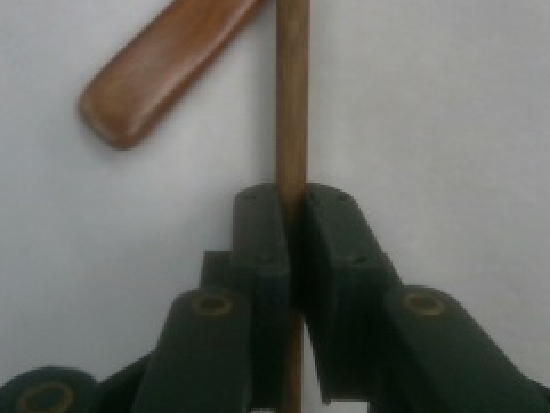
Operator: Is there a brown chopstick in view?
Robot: Yes.
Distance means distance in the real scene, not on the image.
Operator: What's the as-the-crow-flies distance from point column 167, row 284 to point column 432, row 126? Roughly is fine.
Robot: 72 millimeters.
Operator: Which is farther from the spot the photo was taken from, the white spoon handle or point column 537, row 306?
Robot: Not in view.
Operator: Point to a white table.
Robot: column 503, row 87
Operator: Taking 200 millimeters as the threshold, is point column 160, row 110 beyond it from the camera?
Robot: No.
